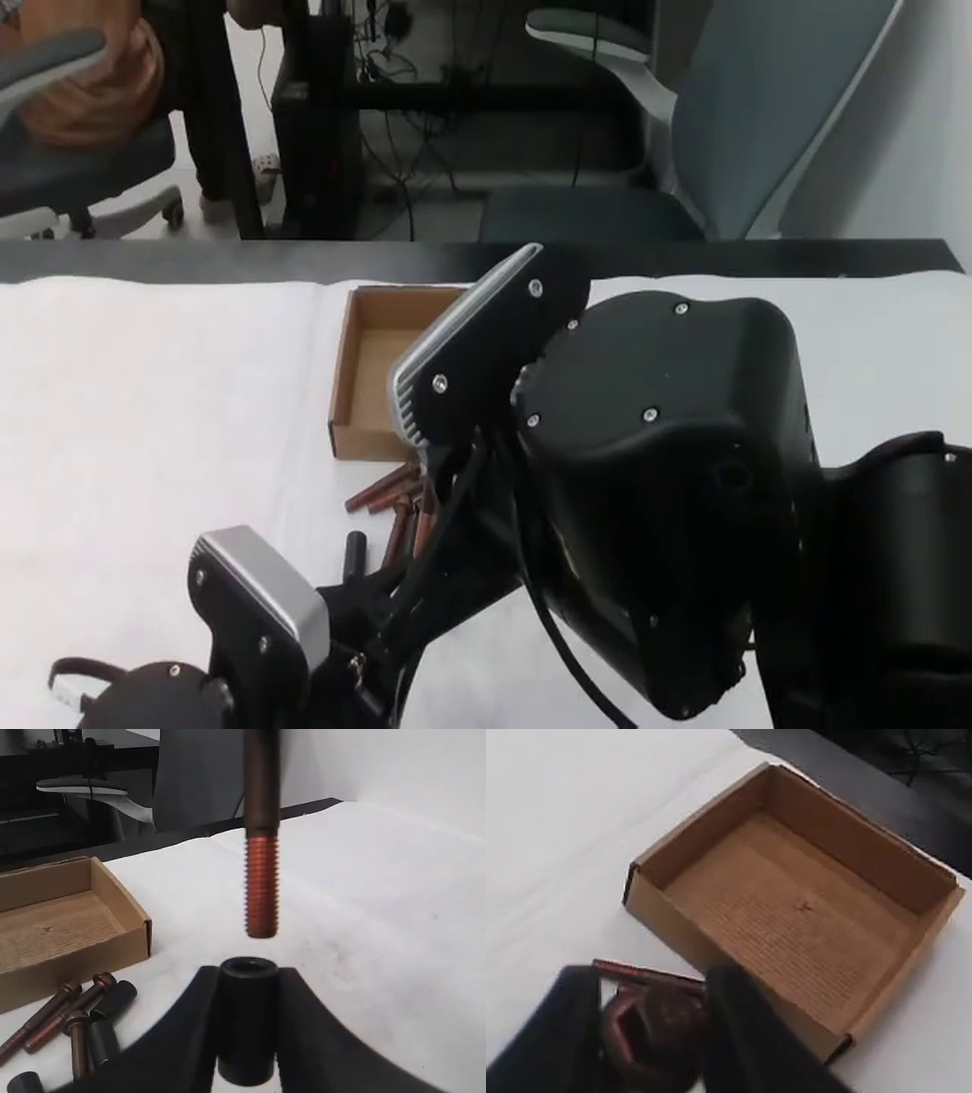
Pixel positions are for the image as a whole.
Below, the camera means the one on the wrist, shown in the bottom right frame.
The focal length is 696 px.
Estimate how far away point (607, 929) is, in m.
0.415
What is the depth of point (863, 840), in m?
0.475
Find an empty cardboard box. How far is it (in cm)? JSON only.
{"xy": [795, 903], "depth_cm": 45.6}
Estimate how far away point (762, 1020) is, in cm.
9.6
